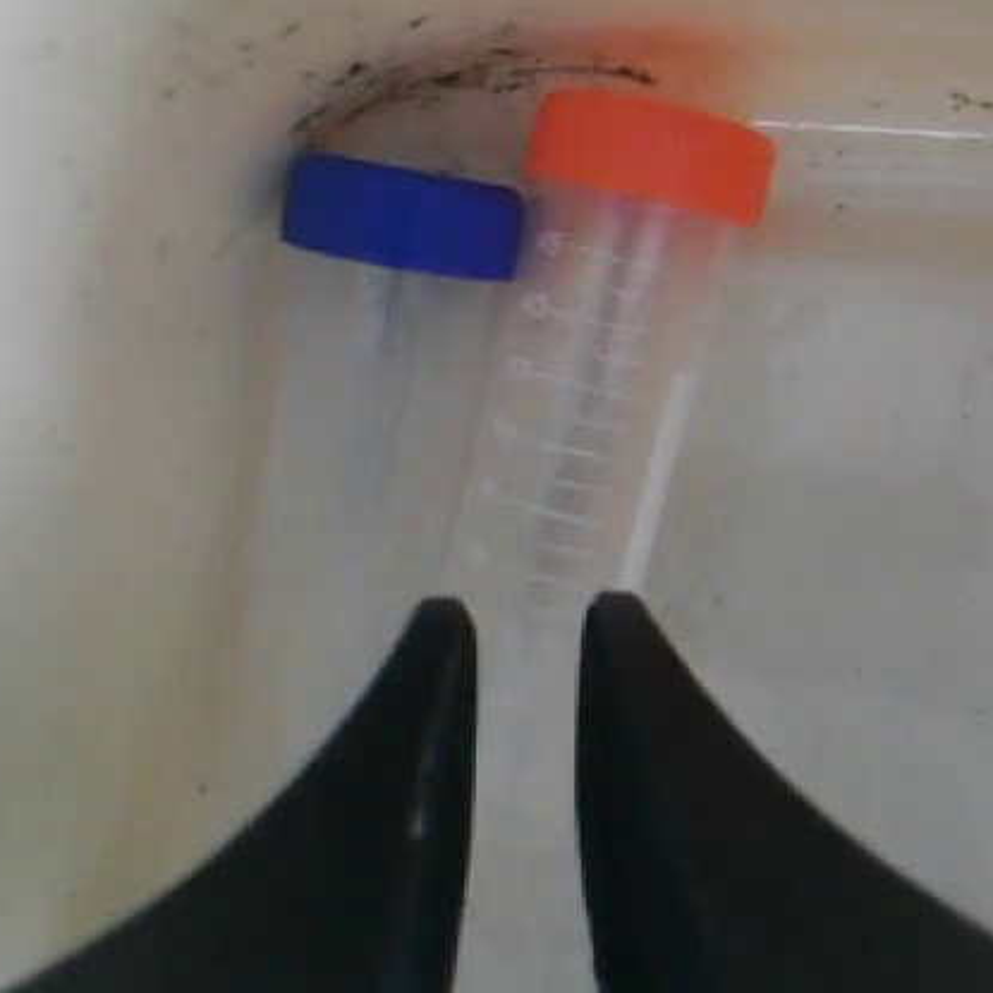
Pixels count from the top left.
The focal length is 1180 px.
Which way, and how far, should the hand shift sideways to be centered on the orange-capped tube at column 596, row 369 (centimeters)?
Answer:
1.1 cm to the right
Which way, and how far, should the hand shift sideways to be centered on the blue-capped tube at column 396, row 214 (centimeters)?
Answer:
1.8 cm to the left
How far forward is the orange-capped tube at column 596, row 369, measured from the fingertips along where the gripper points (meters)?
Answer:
0.066 m
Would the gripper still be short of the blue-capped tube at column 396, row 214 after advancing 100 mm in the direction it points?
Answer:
No
